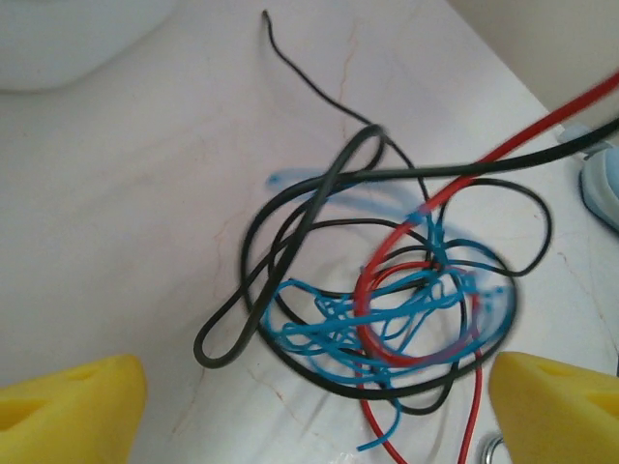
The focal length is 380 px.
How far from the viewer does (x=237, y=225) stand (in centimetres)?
18.8

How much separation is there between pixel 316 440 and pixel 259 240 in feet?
0.309

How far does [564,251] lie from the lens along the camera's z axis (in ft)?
1.048

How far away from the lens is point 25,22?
0.127 m

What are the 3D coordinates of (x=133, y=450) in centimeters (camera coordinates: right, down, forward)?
(-6.2, 7.7, 13.2)

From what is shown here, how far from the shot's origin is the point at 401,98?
0.303 metres

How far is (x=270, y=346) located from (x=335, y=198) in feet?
0.317

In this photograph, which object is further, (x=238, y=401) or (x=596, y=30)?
(x=596, y=30)

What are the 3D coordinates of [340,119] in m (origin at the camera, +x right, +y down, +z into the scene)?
(0.021, -0.076, 0.258)

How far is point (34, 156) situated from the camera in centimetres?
15.7

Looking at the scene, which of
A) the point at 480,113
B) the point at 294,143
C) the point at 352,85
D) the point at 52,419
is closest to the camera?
the point at 52,419

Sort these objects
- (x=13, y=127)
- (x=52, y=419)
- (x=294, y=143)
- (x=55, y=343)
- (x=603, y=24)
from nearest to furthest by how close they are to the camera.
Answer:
(x=52, y=419) < (x=55, y=343) < (x=13, y=127) < (x=294, y=143) < (x=603, y=24)

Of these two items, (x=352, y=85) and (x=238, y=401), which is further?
(x=352, y=85)

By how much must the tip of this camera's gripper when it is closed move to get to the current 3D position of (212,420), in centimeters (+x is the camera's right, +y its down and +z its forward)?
(-4.0, 3.9, 5.4)

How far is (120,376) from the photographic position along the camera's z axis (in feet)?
0.267

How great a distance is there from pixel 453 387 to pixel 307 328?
0.096m

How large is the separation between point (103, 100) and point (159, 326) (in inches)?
4.45

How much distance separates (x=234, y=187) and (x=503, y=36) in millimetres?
455

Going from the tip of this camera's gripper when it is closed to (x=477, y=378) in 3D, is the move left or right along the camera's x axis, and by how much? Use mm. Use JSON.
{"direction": "right", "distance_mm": 94}

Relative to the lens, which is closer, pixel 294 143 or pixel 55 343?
pixel 55 343

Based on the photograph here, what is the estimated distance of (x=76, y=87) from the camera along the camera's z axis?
17.8 centimetres

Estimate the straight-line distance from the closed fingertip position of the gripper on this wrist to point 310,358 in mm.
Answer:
86

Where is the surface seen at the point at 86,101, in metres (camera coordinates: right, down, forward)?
(-0.106, -0.062, 0.178)

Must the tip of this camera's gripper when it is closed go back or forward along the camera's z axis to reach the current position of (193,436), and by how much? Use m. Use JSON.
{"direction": "forward", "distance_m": 0.049}

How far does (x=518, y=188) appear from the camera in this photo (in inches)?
12.78

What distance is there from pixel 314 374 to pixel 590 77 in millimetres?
501

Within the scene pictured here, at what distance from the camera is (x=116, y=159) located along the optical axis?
17.3cm
